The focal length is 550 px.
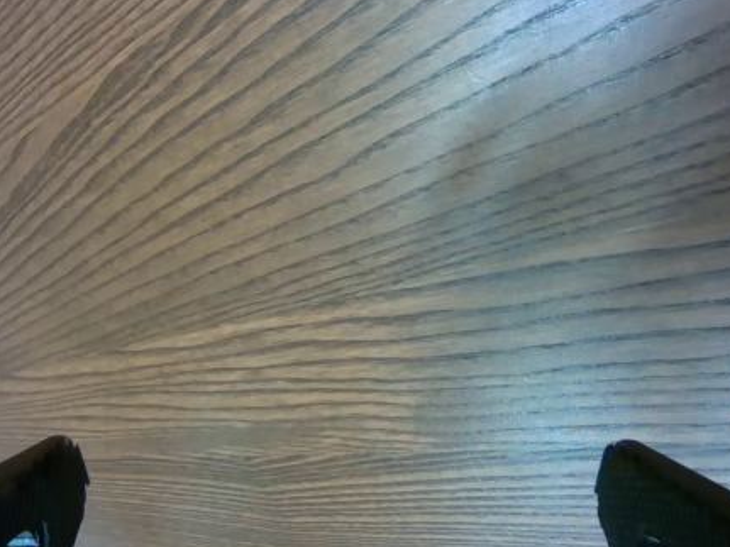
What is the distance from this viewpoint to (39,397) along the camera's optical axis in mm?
367

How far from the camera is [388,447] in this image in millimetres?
236

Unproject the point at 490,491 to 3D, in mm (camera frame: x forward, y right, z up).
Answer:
(220, 49, -86)

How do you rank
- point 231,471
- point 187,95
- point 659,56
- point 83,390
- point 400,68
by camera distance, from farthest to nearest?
point 83,390, point 231,471, point 187,95, point 400,68, point 659,56

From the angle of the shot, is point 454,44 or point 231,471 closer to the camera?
point 454,44

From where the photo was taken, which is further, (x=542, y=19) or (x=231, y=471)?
(x=231, y=471)

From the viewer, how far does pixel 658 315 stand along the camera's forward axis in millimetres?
166

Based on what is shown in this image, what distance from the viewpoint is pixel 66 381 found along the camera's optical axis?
340 mm

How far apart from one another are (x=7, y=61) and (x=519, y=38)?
0.235 m

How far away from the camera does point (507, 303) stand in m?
0.186

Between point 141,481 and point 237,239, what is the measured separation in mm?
210

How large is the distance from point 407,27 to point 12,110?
21.1 cm

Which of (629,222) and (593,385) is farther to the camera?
(593,385)

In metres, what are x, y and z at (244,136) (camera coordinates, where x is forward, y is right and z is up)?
(0.206, -0.046, 0.052)

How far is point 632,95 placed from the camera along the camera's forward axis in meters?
0.146

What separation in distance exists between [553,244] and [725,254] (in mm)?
44

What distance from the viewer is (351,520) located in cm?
26.7

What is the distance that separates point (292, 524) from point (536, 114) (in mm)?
238

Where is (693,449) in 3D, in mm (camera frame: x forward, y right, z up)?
(177, 103, -55)

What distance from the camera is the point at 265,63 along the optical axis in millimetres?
190

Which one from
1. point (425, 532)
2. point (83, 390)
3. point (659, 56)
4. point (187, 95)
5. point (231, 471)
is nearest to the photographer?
point (659, 56)

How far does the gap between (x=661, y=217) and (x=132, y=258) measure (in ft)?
0.733

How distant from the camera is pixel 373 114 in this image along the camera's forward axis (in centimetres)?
18.0
